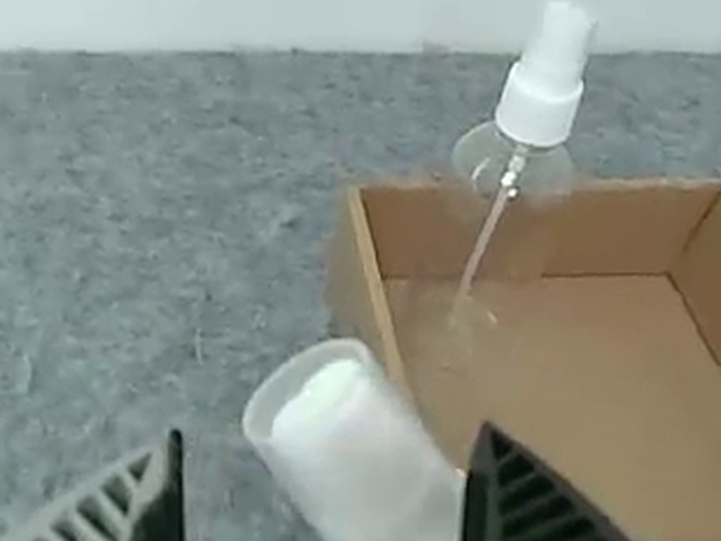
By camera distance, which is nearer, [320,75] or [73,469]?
[73,469]

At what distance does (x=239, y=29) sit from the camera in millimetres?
496

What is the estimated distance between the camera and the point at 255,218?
0.410 metres

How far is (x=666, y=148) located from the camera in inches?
20.32

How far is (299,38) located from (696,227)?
20.2cm

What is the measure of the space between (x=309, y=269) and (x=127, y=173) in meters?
0.083

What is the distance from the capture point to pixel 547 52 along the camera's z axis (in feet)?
1.062

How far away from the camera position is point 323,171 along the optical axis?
43.1 centimetres

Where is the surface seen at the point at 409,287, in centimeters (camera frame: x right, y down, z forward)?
(1.9, 0.7, 41.5)

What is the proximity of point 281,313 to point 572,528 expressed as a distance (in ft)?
0.927

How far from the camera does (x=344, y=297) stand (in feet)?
1.254

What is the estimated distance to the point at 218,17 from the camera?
0.490 metres

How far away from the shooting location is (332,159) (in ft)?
1.429

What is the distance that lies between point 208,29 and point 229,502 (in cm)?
24.8

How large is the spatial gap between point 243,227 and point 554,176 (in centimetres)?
12.2

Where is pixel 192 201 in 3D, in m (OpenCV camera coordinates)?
(-0.066, -0.027, 0.410)

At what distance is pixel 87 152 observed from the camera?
0.418m

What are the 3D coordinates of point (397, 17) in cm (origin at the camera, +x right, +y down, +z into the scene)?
(1.8, -12.1, 51.1)

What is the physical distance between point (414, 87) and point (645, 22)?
5.92 inches
